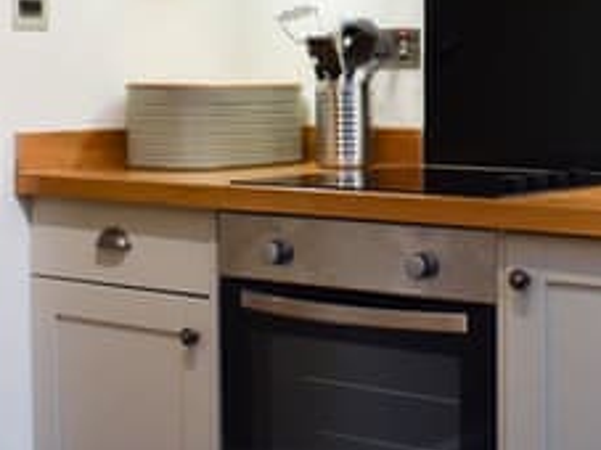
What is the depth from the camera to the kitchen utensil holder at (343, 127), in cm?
292.2
